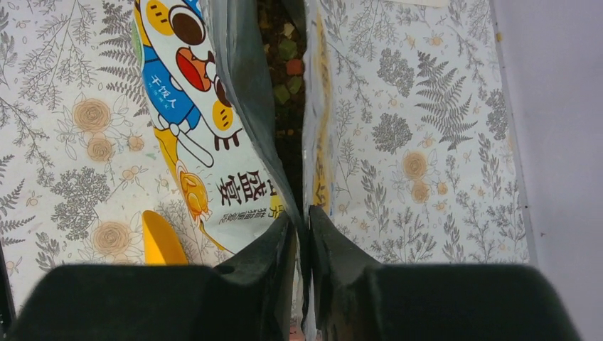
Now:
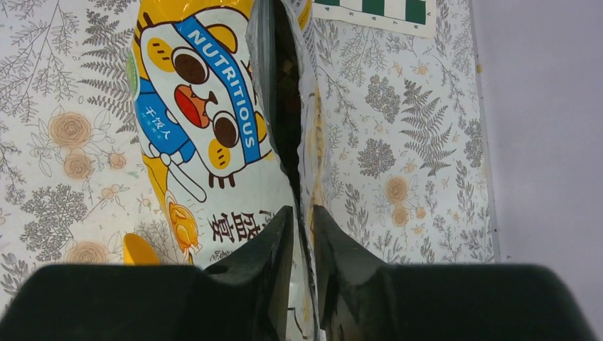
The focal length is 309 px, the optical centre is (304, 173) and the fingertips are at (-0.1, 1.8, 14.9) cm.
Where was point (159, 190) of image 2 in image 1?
[170, 161]
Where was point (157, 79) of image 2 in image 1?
[159, 44]
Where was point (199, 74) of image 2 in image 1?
[196, 33]
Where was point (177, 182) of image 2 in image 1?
[186, 150]
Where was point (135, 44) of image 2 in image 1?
[136, 10]
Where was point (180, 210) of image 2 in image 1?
[191, 178]
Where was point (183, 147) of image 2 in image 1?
[189, 114]
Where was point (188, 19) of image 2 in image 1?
out of view
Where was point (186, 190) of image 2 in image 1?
[195, 157]
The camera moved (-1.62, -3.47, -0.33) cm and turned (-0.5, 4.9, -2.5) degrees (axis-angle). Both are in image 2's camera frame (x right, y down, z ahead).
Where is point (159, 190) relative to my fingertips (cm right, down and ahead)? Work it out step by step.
In image 1: (170, 161)
Lens distortion: small
With the camera's turn undone = (170, 161) rotated by (0.5, -4.9, 2.5) degrees = (138, 151)
Shift in y = 151 - 190 = -39 px
Pixels from centre = 151 - 173 = -22 px
Depth = (focal length × move down - pixels from centre × move ahead) / shift = (309 × (-3.47) - (-22) × (-0.33)) / (-39) = (-1072.23 - 7.26) / (-39) = -1079.49 / (-39) = 27.7 cm
Right of the camera = (x - centre x) × depth / focal length = (159 - 304) × 27.7 / 309 = -13.0 cm
Down from the camera = (y - centre y) × depth / focal length = (190 - 173) × 27.7 / 309 = 1.5 cm
Offset = (right, down, depth) - fingertips = (-13.0, 1.5, 27.7) - (-0.1, 1.8, 14.9) = (-12.9, -0.3, 12.8) cm
Between the fingers? no
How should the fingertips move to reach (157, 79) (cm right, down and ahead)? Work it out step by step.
In image 1: (159, 44)
Lens distortion: small
With the camera's turn undone = (159, 44) rotated by (0.5, -4.9, 2.5) degrees = (131, 28)
Shift in y = 28 - 79 = -51 px
Pixels from centre = 28 - 173 = -145 px
Depth = (focal length × move down - pixels from centre × move ahead) / shift = (309 × (-3.47) - (-145) × (-0.33)) / (-51) = (-1072.23 - 47.85) / (-51) = -1120.08 / (-51) = 22.0 cm
Right of the camera ≈ -10.6 cm
Down from the camera ≈ -6.8 cm
Offset = (right, down, depth) - fingertips = (-10.6, -6.8, 22.0) - (-0.1, 1.8, 14.9) = (-10.5, -8.6, 7.1) cm
Between the fingers? no
